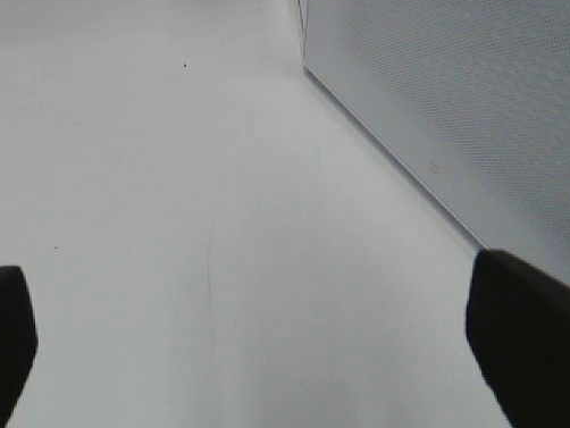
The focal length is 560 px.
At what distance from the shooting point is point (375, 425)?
1.167ft

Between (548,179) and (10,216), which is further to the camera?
(10,216)

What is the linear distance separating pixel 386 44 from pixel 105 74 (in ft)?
0.94

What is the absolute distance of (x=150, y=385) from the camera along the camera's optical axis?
36.5 centimetres

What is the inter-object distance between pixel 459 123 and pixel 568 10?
0.11 meters

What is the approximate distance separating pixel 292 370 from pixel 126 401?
108 millimetres

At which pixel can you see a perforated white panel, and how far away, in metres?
(459, 83), 0.370 metres

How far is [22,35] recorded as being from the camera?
1.921ft

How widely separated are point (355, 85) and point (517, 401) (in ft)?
1.30

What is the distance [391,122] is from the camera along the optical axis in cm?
45.7

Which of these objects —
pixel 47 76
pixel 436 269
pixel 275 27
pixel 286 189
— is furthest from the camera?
pixel 275 27

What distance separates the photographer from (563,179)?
329mm

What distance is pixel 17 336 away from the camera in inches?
4.42

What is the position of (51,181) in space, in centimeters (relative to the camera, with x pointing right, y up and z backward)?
(-19.8, 2.8, -46.6)

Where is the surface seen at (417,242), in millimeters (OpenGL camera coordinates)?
(101, -21, -437)

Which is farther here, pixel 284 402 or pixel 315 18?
pixel 315 18

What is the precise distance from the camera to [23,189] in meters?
0.46

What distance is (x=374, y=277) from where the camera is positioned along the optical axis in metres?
0.42
